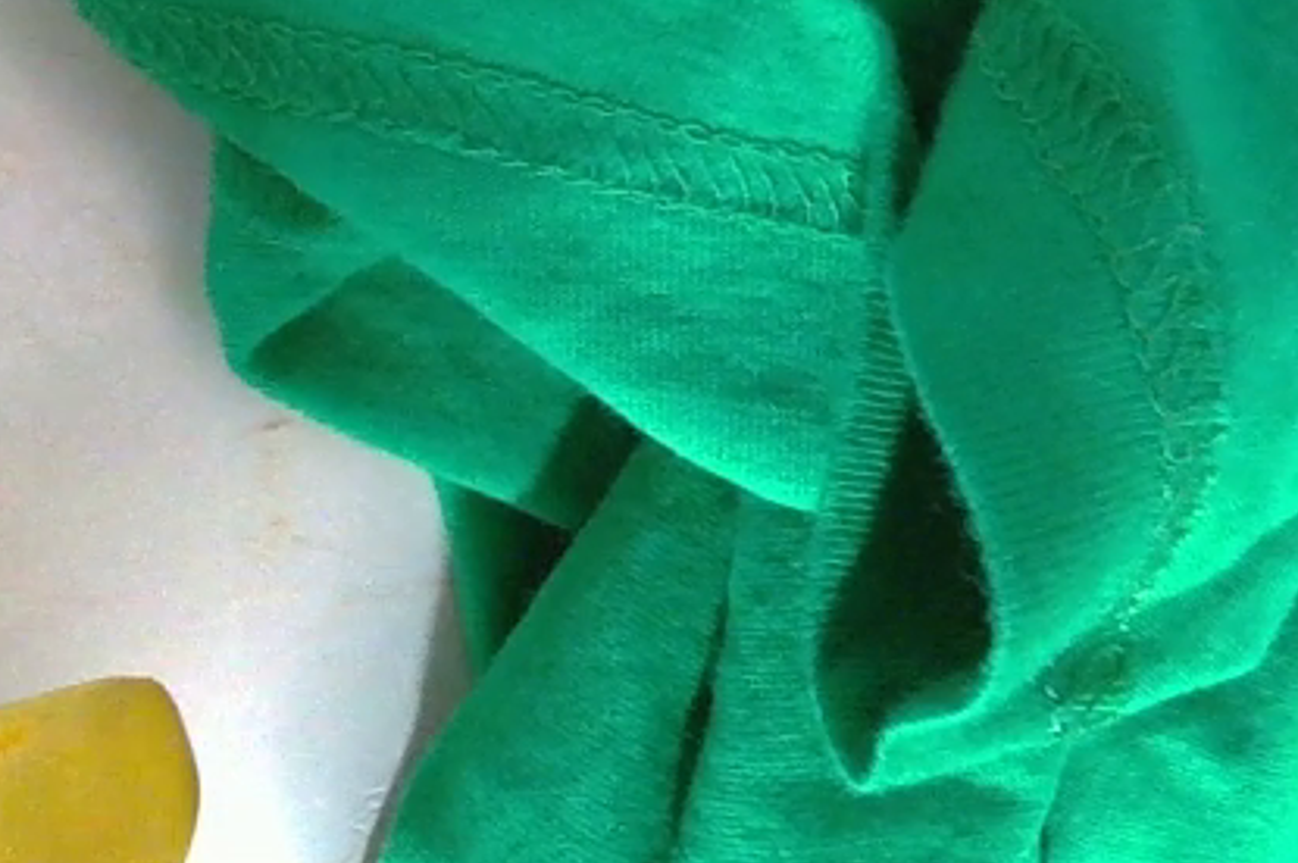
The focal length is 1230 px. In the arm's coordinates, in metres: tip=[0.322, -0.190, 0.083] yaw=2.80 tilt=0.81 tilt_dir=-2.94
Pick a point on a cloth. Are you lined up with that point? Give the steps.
Cloth: at (846, 111)
Spot straight below the gripper: (545, 620)
Error right in the image ≈ 0.005 m
Error up in the image ≈ 0.048 m
Image right, in the arm's axes = (cos(yaw), sin(yaw)) = (cos(2.80), sin(2.80)) = (-0.942, 0.335)
Image up, in the arm's axes = (-sin(yaw), cos(yaw)) = (-0.335, -0.942)
Move = error right × image right + error up × image up = 0.005 × (-0.942, 0.335) + 0.048 × (-0.335, -0.942) = (-0.021, -0.044) m
New position = tip + move = (0.322, -0.190) + (-0.021, -0.044) = (0.301, -0.234) m
Length of the move = √((-0.021)² + (-0.044)²) = 0.049 m
Lined up (within 0.02 m)? 0.049 ≥ 0.02, so no
